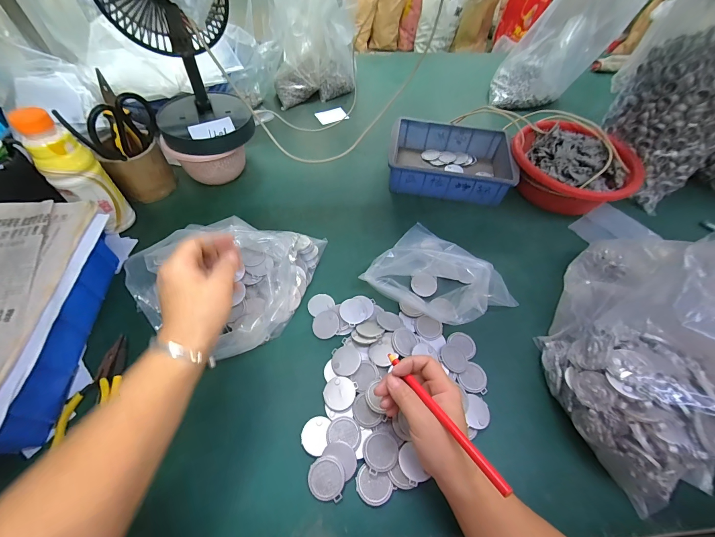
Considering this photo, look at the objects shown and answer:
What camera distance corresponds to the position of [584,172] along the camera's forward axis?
1.756 feet

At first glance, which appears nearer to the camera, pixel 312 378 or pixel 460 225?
pixel 312 378

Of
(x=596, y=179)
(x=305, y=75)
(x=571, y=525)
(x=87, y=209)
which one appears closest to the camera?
(x=571, y=525)

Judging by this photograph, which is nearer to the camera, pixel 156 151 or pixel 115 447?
pixel 115 447

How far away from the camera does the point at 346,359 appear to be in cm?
41.3

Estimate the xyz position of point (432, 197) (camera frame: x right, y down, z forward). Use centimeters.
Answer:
(15.3, -14.3, 61.9)

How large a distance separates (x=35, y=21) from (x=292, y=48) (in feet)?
1.563

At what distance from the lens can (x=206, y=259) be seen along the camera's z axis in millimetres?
322

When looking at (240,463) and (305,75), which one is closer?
(240,463)

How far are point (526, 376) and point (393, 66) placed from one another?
3.187 feet

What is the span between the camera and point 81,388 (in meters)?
0.387

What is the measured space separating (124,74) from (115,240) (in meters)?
0.332

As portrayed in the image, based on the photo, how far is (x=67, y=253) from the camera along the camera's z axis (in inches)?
15.28

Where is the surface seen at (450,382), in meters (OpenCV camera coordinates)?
(0.095, 0.117, 0.311)

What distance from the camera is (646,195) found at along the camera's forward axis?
0.606m

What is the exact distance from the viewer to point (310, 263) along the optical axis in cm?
50.0

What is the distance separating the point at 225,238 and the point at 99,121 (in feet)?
1.492

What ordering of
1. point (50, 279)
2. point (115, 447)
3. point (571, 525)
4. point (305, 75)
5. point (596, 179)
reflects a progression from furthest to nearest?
point (305, 75), point (596, 179), point (50, 279), point (571, 525), point (115, 447)

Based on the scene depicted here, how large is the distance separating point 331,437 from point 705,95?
2.501 ft

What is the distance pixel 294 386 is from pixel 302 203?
0.348 meters

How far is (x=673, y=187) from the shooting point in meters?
0.591

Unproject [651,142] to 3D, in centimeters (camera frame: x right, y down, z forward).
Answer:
(53.9, -23.0, 55.8)

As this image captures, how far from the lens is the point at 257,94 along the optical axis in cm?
78.6
